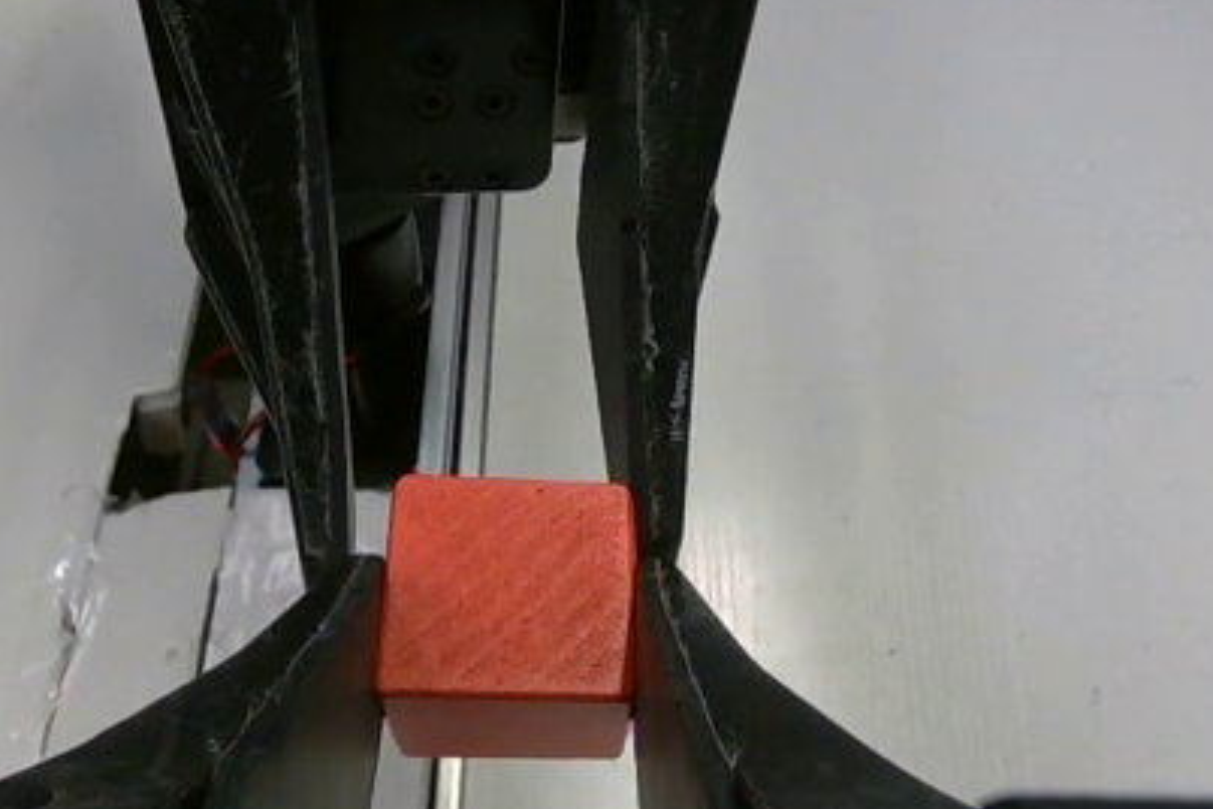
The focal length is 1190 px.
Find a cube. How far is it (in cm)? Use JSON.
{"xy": [511, 581], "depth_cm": 14.1}
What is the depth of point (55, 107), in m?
0.630
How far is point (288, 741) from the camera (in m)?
0.093
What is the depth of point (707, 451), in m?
0.509
